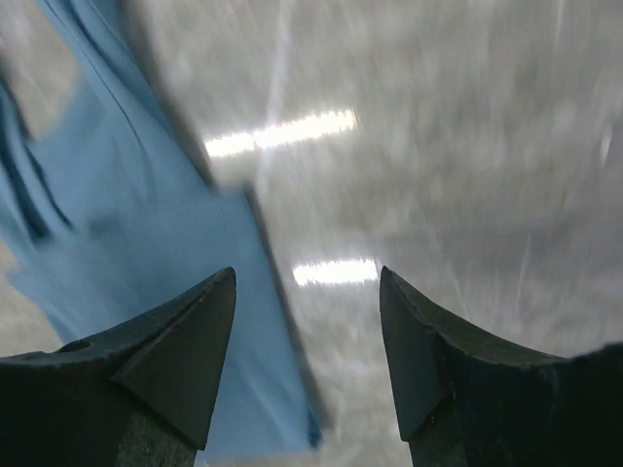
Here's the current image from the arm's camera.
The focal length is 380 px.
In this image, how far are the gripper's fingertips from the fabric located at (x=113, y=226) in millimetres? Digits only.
175

